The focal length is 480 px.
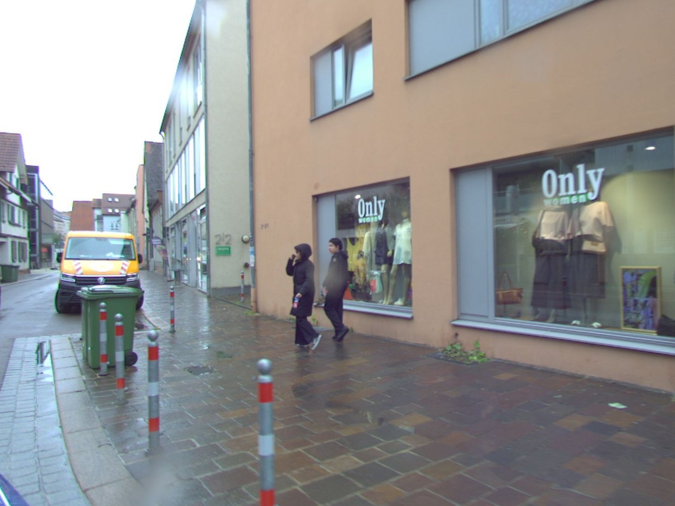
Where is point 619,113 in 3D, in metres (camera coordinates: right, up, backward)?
(3.04, 1.46, -4.93)

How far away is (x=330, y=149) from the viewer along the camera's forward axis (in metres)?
9.47

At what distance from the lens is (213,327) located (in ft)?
53.3

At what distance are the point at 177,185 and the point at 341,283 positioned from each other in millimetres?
20366

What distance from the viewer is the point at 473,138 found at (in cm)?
658

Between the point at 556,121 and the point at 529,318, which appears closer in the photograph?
the point at 556,121

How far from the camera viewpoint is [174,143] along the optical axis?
27.5 metres

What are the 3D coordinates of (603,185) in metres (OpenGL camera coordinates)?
(3.10, 0.76, -5.33)

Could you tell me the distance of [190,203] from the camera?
20.7 metres

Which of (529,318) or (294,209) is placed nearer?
(529,318)

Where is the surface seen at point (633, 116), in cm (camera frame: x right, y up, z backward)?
(312, 141, -480)

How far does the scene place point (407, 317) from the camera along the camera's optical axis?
7731 mm

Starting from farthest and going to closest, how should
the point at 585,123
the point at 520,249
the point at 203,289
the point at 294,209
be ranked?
the point at 203,289, the point at 294,209, the point at 520,249, the point at 585,123

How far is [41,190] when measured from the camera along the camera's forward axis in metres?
73.9

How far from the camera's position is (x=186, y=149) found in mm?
21535

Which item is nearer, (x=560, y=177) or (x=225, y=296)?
(x=560, y=177)

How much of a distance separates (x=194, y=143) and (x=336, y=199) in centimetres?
1174

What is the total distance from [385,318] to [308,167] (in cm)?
373

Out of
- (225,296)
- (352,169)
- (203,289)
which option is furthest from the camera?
(203,289)

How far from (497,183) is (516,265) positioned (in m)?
1.21

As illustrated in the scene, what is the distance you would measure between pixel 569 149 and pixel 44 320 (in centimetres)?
1199

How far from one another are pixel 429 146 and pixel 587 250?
2728mm

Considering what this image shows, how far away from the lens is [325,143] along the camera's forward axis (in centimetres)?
959
